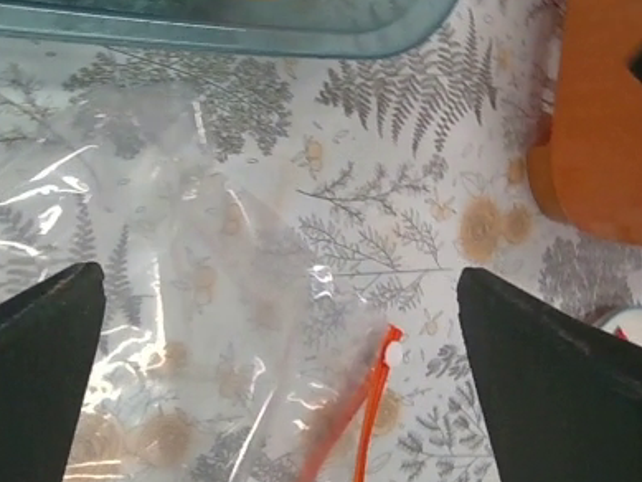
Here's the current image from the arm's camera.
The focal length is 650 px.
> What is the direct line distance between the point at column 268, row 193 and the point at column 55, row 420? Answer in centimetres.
Close to 23.5 cm.
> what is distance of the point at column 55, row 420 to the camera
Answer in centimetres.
I'd say 11.9 cm.
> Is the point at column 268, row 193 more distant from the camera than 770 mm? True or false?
False.
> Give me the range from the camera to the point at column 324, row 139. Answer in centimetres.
Somewhere near 36.5 cm.
